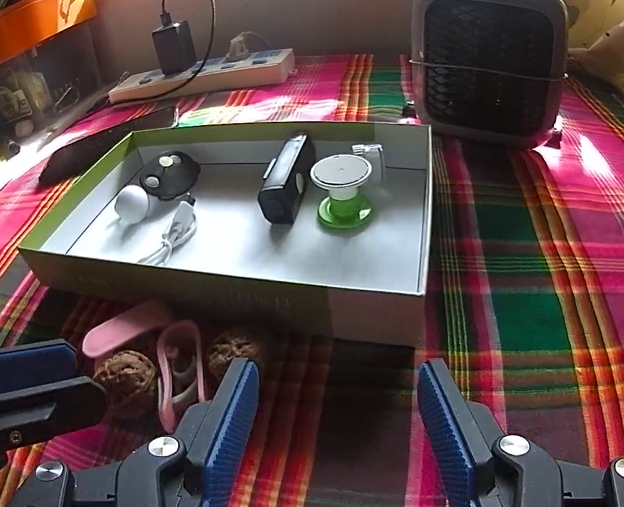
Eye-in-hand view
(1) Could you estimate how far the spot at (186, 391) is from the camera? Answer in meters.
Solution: 0.153 m
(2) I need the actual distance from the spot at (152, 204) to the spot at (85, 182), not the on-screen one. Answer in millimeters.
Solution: 56 mm
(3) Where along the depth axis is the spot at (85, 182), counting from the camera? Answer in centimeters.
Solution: 26.2 cm
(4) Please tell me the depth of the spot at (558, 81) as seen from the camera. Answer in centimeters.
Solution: 23.0 cm
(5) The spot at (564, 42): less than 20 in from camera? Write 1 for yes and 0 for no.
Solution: 1
